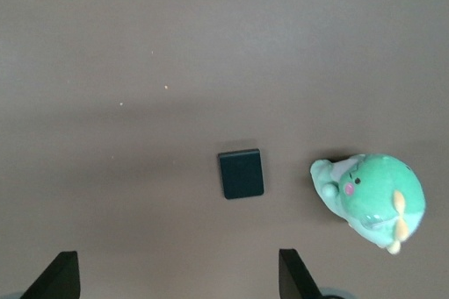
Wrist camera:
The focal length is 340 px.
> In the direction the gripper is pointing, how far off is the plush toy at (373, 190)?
10.2 inches.
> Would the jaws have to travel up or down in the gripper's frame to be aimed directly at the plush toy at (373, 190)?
Down.
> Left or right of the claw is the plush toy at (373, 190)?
Right.
